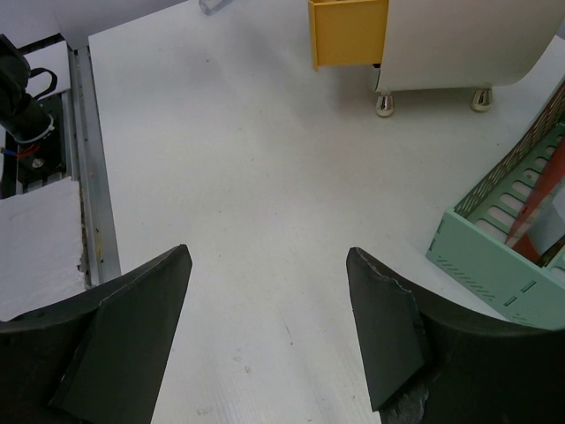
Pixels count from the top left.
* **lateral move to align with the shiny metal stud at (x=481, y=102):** Right: 26.2 centimeters.
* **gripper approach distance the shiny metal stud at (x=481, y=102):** 31.7 centimeters.
